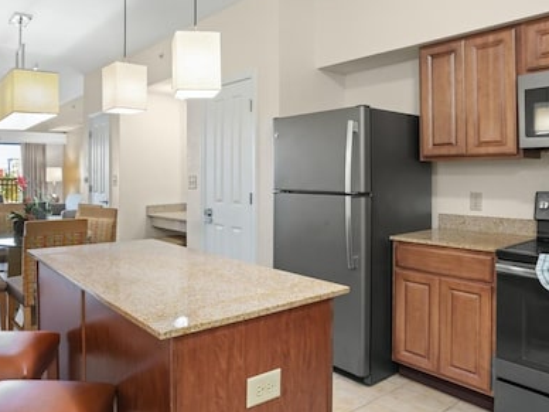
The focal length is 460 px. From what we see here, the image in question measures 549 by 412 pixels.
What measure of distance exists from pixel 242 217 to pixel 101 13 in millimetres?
2201

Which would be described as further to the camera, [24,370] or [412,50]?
[412,50]

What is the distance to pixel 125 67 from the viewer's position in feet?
7.63

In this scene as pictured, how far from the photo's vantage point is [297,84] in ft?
11.8

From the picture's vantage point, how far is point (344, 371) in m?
3.20

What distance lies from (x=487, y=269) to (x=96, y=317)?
204 centimetres

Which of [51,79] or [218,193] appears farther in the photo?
[218,193]

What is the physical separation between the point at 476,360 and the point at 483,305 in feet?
1.02

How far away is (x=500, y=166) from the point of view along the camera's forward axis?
3.17 metres

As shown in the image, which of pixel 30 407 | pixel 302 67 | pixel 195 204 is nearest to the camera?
pixel 30 407

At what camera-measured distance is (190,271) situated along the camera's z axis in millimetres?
1904

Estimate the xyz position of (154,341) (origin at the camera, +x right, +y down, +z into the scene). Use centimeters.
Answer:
(-34, 38, 131)

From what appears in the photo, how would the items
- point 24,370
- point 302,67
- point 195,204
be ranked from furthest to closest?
point 195,204 > point 302,67 > point 24,370

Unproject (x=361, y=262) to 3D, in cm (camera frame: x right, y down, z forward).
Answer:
(52, 34, 294)

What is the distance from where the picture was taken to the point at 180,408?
126cm

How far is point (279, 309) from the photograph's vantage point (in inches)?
56.8

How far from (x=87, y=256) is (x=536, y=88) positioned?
254 cm

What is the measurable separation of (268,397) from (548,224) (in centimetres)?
221

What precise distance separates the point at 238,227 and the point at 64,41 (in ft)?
9.28

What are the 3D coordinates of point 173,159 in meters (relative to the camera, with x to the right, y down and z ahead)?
(-1.32, -0.61, 5.87)

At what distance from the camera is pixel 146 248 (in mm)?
2432

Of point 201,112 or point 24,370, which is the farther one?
point 201,112

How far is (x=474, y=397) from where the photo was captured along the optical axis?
286cm
